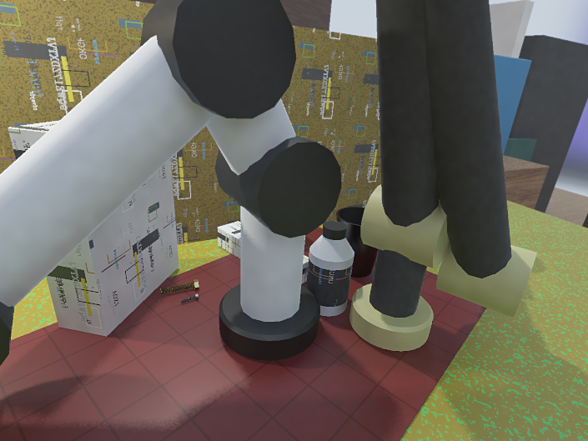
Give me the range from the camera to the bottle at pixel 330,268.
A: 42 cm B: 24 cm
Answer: A
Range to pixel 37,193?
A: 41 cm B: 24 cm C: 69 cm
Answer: B
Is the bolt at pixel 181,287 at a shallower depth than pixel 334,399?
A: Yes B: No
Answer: B
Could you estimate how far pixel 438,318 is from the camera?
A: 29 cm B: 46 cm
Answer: B
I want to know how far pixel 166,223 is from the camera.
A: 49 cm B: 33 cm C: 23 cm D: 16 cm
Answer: A
